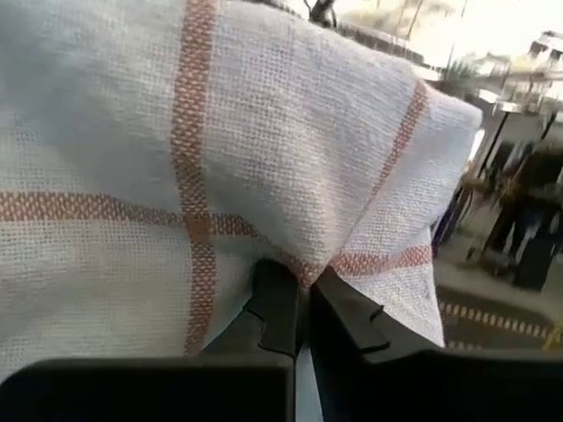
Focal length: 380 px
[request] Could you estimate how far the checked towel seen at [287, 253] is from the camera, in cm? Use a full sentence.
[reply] The range from the camera to the checked towel seen at [287, 253] is 10 cm.
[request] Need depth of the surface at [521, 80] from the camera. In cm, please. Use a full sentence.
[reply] The z-distance from the camera to the surface at [521, 80] is 421 cm.
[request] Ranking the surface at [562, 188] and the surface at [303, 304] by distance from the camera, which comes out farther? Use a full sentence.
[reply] Depth comparison of the surface at [562, 188] and the surface at [303, 304]: the farther is the surface at [562, 188].
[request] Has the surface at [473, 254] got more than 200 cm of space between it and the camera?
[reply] Yep.
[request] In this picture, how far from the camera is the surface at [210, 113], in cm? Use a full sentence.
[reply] As far as I can tell, the surface at [210, 113] is 9 cm from the camera.
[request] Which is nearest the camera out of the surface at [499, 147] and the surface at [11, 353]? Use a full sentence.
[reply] Comparing the surface at [499, 147] with the surface at [11, 353], the nearer to the camera is the surface at [11, 353].
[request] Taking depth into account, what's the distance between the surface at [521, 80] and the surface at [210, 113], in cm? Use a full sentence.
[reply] From the surface at [521, 80] to the surface at [210, 113] it is 509 cm.
